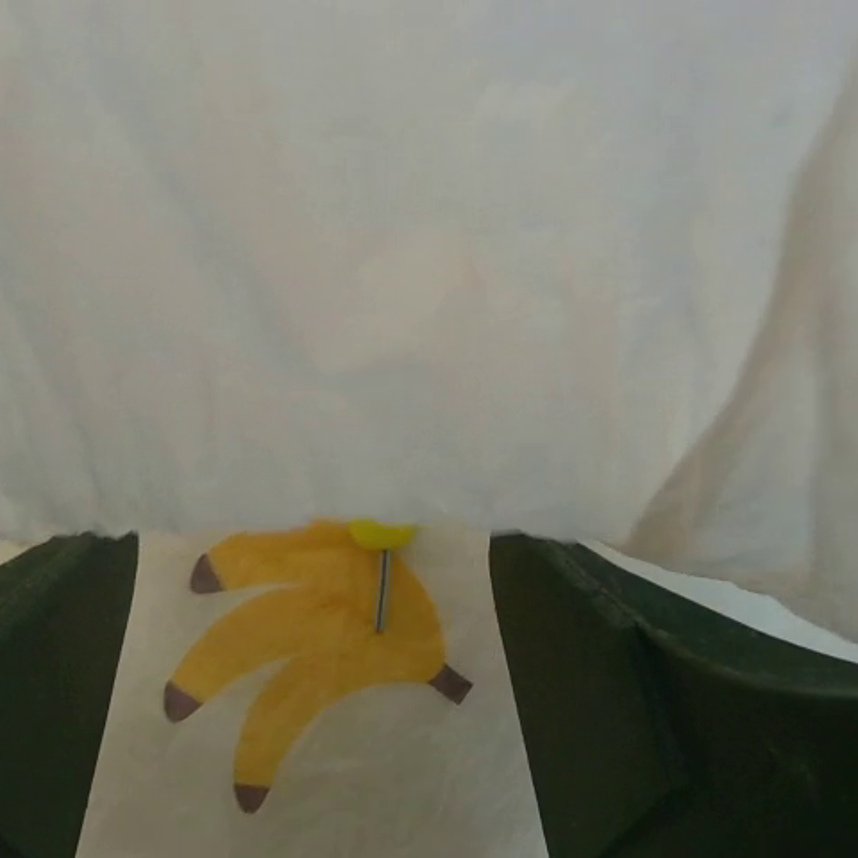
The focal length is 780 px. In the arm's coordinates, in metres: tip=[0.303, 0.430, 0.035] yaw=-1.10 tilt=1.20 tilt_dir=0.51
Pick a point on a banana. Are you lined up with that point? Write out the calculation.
Banana: pixel (302, 626)
Going straight down, the gripper lands at: (324, 544)
Gap right in the picture ≈ -0.005 m
Gap up in the picture ≈ -0.018 m
Picture right, in the arm's axes = (cos(yaw), sin(yaw)) = (cos(-1.10), sin(-1.10)) = (0.454, -0.891)
Picture up, in the arm's axes = (-sin(yaw), cos(yaw)) = (0.891, 0.454)
Move = gap right × picture right + gap up × picture up = -0.005 × (0.454, -0.891) + (-0.018) × (0.891, 0.454) = (-0.018, -0.004) m
New position = tip + move = (0.303, 0.430) + (-0.018, -0.004) = (0.285, 0.426) m
Distance to move = √((-0.018)² + (-0.004)²) = 0.018 m
Lined up (within 0.02 m)? 0.018 < 0.02, so yes
